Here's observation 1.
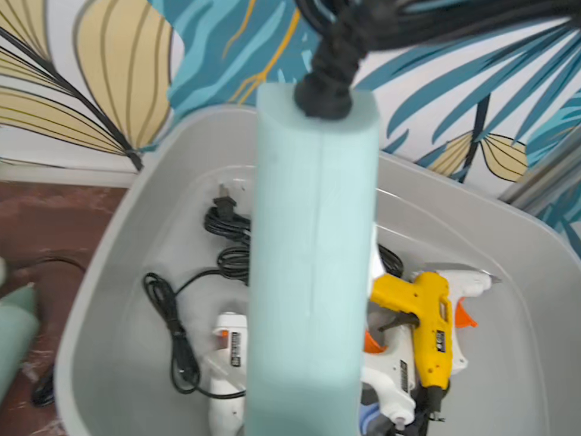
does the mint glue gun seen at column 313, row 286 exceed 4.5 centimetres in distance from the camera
yes
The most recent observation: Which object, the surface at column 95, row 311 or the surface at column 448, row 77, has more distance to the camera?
the surface at column 448, row 77
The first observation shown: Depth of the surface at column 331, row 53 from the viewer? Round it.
about 7 centimetres
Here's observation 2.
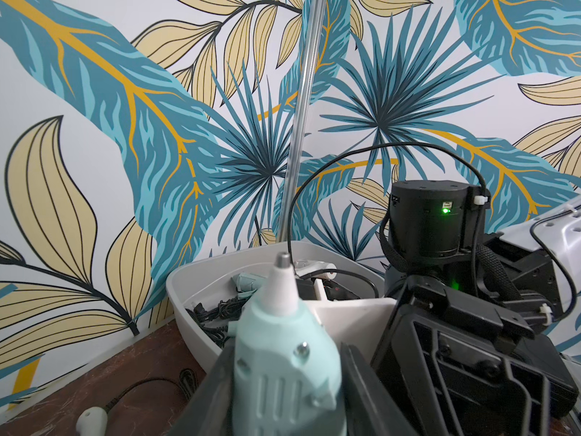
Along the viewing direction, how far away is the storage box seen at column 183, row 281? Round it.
about 50 centimetres
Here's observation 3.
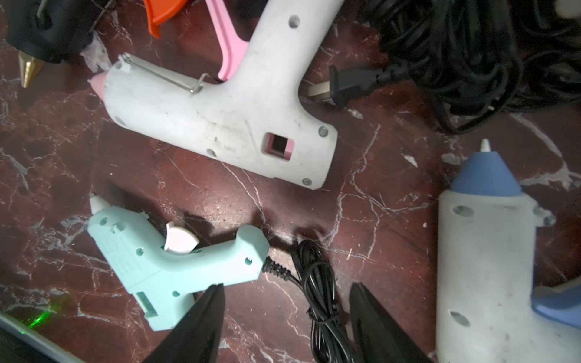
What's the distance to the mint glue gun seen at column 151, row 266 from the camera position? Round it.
about 15 centimetres
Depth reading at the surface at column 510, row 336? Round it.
about 11 centimetres
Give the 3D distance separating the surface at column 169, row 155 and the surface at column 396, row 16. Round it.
about 18 centimetres
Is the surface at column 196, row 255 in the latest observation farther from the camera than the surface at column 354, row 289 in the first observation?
yes
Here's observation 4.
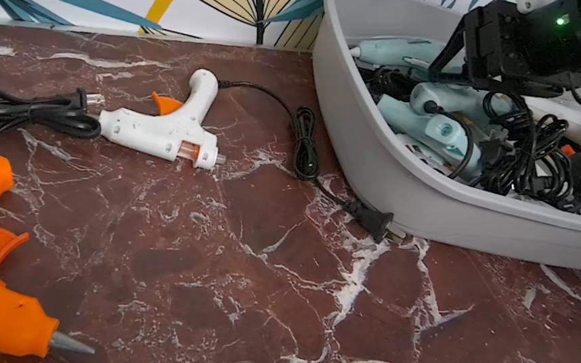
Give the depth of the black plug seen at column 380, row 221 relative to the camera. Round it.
about 43 centimetres
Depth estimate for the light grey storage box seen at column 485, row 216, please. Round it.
about 42 centimetres
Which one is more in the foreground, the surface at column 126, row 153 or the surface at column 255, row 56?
the surface at column 126, row 153
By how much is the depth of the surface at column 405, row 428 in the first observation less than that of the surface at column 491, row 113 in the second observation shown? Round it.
25 centimetres
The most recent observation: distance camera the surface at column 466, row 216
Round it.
about 42 centimetres
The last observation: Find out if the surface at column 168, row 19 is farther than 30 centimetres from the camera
yes
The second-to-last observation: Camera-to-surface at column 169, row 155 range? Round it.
about 16 centimetres
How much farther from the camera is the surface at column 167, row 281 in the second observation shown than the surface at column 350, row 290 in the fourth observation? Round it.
6 centimetres
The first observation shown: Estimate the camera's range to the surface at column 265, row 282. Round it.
about 8 centimetres
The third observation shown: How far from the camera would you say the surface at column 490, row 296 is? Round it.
about 11 centimetres
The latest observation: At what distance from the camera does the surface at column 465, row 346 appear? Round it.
about 41 centimetres
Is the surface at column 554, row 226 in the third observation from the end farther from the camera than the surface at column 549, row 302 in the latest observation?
no
